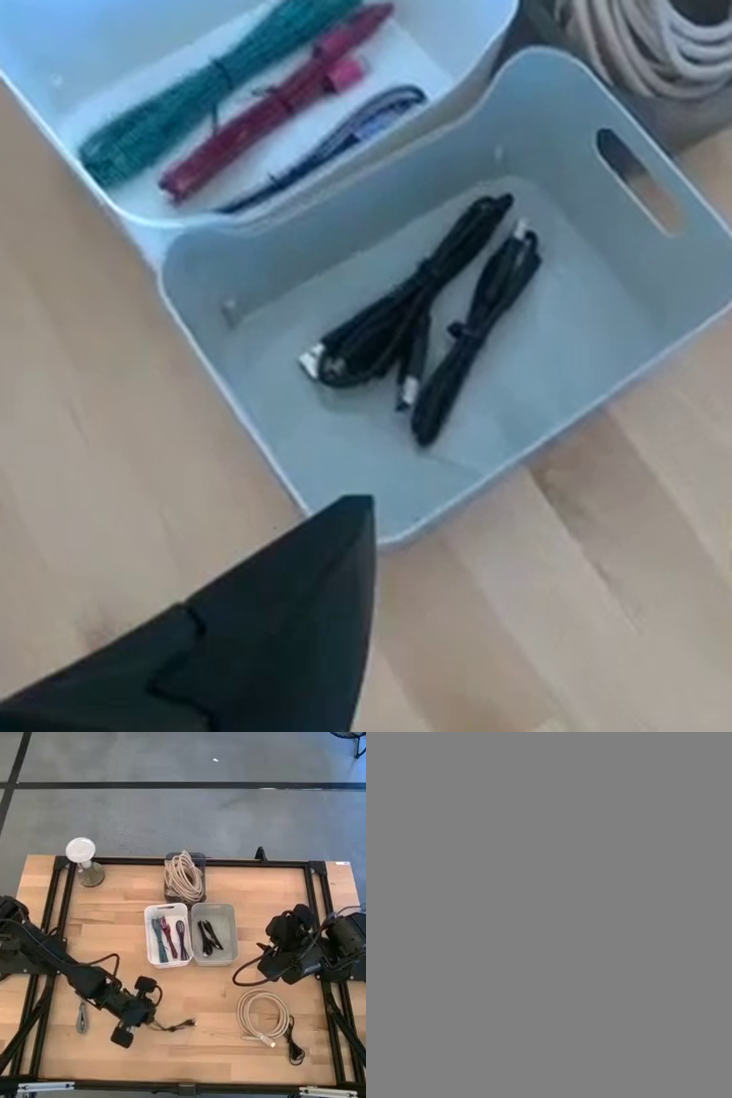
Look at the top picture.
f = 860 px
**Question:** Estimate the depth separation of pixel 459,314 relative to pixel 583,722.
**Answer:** Around 0.063 metres.

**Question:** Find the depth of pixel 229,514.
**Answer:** Around 0.365 metres.

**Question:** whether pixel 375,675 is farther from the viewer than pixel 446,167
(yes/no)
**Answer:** No.

